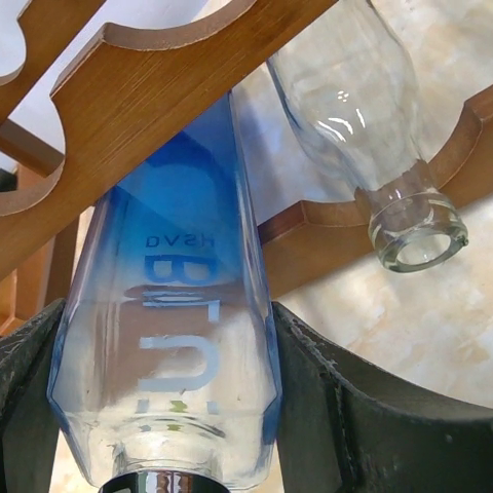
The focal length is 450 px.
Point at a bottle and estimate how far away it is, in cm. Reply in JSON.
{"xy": [162, 392], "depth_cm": 9.8}
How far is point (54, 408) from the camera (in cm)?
10.1
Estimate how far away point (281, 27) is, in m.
0.117
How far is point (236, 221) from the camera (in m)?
0.140
